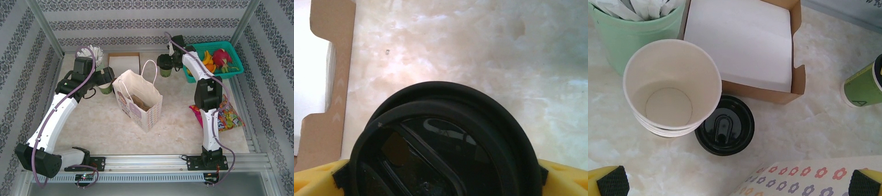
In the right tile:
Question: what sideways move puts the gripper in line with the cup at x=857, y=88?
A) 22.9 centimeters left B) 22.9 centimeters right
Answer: B)

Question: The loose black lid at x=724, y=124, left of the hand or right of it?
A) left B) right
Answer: A)

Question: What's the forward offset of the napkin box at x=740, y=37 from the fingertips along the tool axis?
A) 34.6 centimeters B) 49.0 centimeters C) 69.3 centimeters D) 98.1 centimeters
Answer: A)

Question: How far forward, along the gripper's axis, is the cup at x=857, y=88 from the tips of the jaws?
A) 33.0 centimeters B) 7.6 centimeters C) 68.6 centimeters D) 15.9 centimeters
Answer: A)

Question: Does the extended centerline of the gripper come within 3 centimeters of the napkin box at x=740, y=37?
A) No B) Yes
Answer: B)

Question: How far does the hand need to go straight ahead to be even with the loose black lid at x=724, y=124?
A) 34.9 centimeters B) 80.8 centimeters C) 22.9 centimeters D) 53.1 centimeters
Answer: C)

